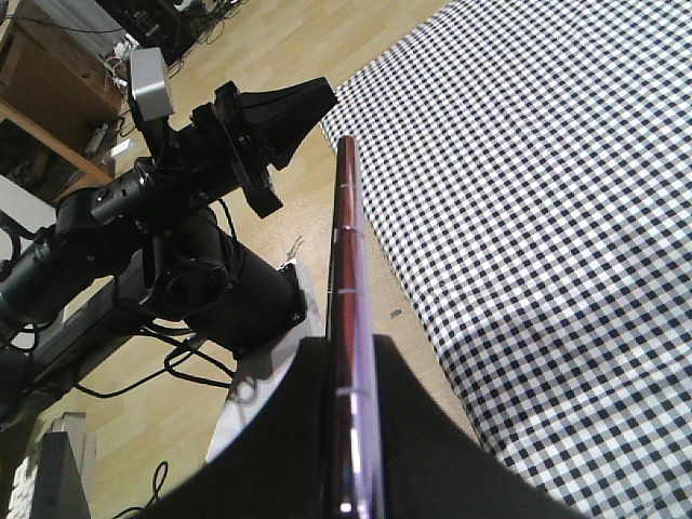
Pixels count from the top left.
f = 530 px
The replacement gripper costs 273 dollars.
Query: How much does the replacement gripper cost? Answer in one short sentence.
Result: The replacement gripper costs 273 dollars.
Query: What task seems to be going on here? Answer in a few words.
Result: Unclear; robot arms over checkered cloth
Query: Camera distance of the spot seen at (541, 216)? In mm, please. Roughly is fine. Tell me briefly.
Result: Estimated at 795mm.
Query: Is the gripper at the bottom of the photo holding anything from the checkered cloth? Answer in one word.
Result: No
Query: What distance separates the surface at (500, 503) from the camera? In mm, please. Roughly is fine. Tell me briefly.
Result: 61mm.
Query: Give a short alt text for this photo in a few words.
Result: Black robot arm beside a checkered cloth
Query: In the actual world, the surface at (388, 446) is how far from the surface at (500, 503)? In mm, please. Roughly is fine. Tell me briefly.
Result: 21mm or so.
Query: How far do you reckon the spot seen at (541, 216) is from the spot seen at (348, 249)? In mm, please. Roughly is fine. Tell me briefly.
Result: About 726mm apart.
